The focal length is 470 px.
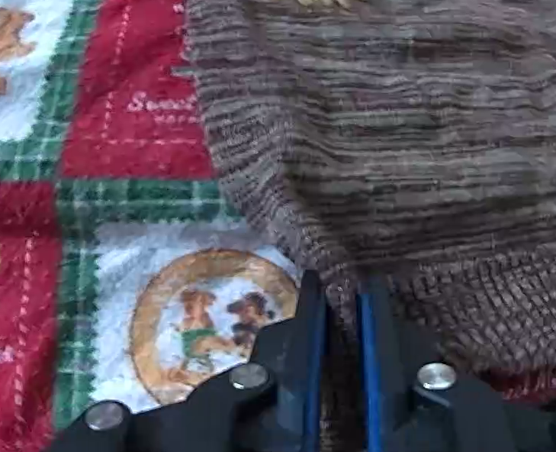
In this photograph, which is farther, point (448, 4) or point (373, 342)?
point (448, 4)

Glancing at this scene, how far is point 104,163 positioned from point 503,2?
7.21 inches

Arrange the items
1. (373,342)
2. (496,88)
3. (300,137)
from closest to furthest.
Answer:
(373,342) < (300,137) < (496,88)

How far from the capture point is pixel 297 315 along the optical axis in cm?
9.5

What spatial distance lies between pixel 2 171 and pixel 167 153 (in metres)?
0.047

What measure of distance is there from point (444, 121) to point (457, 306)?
59mm

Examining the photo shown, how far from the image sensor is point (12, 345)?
0.338 ft

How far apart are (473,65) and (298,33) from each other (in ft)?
0.217

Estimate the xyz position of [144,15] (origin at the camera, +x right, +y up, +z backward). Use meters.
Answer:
(-0.047, 0.068, -0.142)

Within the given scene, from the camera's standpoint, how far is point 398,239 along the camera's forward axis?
0.122 meters

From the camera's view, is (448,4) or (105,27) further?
(448,4)

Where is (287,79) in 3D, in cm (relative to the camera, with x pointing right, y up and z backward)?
(0.2, 4.3, -13.3)

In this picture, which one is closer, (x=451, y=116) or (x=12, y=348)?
(x=12, y=348)

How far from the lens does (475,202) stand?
0.423ft

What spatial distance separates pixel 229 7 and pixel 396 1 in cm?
6.8

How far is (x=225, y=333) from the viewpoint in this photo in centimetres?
11.5

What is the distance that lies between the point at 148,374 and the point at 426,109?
4.41 inches

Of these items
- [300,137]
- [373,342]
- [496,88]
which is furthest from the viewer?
[496,88]

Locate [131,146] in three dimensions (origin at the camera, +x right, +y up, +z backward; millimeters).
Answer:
(-40, 20, -121)

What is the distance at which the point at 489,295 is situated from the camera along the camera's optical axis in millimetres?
121

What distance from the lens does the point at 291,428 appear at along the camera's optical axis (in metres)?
0.071

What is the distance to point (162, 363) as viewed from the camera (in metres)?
0.109

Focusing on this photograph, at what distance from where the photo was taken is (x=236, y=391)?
75mm
